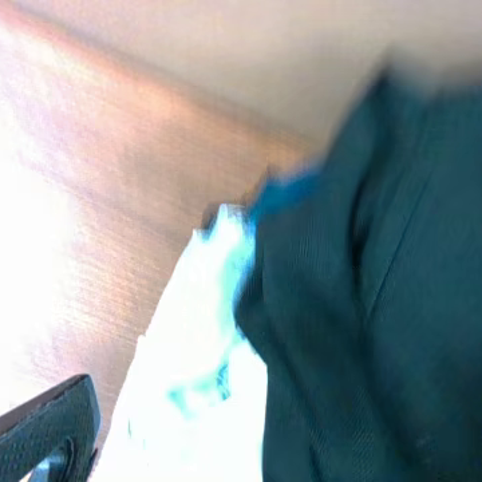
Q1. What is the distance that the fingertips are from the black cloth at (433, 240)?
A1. 7.6cm

